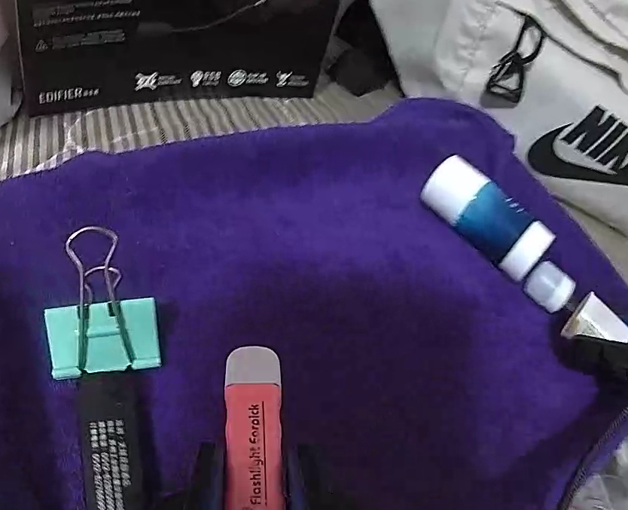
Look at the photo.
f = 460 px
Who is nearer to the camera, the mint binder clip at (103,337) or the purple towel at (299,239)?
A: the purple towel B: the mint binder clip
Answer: B
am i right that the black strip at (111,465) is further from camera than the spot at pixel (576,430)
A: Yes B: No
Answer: B
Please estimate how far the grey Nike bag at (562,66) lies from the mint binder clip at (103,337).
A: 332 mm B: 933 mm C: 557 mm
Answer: A
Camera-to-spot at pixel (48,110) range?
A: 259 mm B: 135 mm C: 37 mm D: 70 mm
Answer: A
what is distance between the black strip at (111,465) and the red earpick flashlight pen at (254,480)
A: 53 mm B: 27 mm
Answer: A
